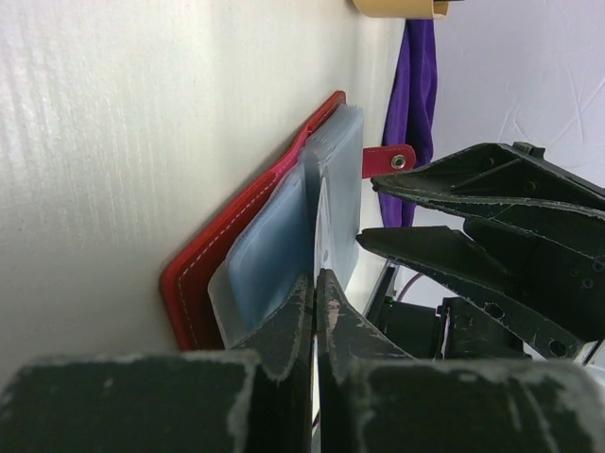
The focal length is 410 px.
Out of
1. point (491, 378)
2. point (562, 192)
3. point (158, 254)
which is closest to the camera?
point (491, 378)

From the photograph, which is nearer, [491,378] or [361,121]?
[491,378]

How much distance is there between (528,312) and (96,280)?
7.57 inches

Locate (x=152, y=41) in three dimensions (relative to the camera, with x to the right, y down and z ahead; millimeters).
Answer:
(-32, -40, 88)

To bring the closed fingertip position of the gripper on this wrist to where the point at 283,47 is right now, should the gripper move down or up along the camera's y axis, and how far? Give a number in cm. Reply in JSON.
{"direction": "up", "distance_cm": 8.4}

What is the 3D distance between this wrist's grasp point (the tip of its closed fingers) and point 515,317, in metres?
0.118

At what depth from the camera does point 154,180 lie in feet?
0.310

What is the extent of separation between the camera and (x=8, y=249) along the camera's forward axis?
65mm

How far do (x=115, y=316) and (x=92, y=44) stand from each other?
54mm

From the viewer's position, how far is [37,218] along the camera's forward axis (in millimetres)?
69

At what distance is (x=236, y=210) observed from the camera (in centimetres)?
12.7

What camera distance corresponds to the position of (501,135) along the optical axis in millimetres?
634

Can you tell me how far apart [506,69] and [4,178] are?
68.6 cm

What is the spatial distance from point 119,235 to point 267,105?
0.077 meters

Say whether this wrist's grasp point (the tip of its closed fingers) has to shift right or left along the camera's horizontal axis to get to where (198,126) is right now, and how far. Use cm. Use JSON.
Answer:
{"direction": "left", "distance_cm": 3.2}

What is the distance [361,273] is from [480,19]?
0.471 m

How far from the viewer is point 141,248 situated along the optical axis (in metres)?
0.093

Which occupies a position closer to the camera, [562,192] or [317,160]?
[317,160]

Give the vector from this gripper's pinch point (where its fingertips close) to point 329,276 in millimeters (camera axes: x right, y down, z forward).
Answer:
(4, -3, -18)

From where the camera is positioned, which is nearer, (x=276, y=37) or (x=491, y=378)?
(x=491, y=378)

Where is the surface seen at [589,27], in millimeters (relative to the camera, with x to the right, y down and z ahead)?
(404, -280, 552)

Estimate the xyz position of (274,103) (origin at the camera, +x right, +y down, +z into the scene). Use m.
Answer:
(-0.010, -0.045, 0.149)

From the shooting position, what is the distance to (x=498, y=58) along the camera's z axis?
0.602 m

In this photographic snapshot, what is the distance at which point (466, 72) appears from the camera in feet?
2.045

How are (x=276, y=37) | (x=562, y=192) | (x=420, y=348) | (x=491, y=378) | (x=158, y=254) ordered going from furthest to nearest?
1. (x=420, y=348)
2. (x=562, y=192)
3. (x=276, y=37)
4. (x=158, y=254)
5. (x=491, y=378)

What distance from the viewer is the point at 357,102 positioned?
0.868ft

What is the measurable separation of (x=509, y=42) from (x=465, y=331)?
0.449m
